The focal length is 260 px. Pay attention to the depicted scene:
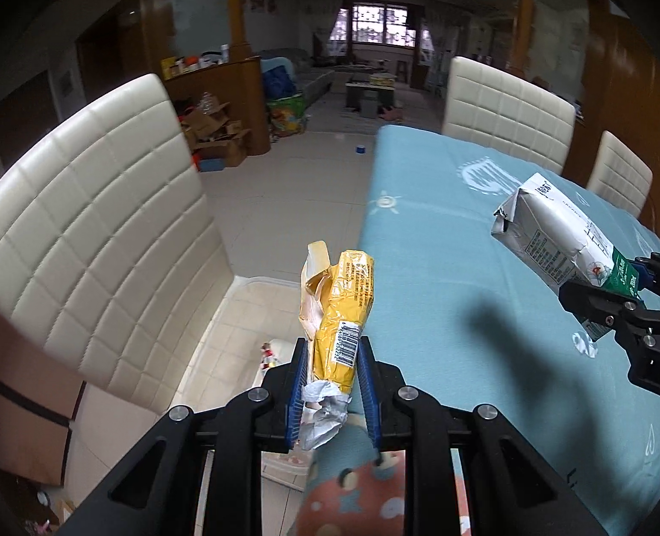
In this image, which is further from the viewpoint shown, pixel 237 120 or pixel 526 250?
pixel 237 120

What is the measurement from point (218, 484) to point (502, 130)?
0.78 metres

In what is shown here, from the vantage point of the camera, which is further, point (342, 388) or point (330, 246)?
point (330, 246)

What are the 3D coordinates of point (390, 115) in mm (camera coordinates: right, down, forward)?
(701, -1809, 2665)

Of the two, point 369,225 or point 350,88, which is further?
point 350,88

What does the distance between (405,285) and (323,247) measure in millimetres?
119

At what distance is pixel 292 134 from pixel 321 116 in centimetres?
68.9

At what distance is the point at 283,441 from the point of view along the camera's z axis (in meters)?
0.06

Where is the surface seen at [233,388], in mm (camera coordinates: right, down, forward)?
(-182, 223, 431)

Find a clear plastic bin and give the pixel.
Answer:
[246, 312]

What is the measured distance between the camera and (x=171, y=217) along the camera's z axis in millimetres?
376

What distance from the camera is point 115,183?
0.849ft

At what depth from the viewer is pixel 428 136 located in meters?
0.47

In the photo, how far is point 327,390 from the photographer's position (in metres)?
0.09

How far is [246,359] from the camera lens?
18.37 inches

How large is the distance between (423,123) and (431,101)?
62.49 inches

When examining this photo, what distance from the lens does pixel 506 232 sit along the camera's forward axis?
0.13 metres

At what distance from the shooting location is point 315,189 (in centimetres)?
167.6

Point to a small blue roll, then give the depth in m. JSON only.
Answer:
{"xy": [361, 149], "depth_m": 2.072}
